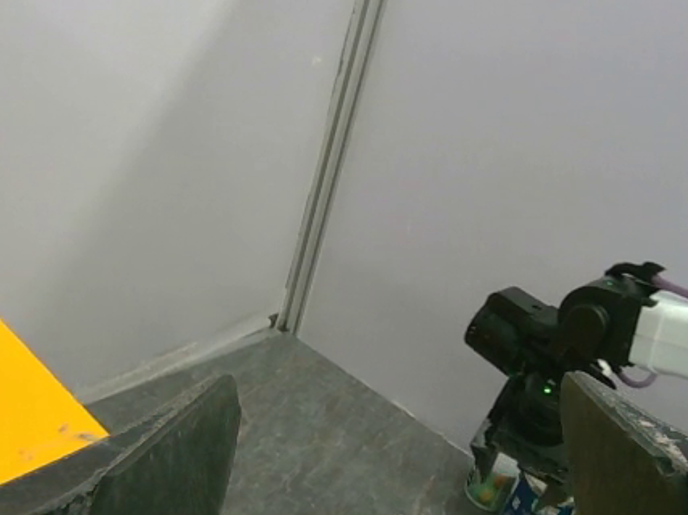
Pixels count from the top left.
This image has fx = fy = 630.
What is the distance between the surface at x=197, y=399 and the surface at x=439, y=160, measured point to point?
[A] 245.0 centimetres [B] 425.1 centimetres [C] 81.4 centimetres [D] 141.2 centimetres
[C]
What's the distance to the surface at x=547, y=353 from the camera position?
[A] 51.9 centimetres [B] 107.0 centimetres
[A]
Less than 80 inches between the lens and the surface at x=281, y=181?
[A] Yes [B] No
[A]
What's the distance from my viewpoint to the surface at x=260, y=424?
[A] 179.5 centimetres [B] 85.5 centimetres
[B]
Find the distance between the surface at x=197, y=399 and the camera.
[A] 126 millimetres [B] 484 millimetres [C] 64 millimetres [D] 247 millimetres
[A]
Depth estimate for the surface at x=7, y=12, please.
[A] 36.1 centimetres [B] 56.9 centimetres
[B]
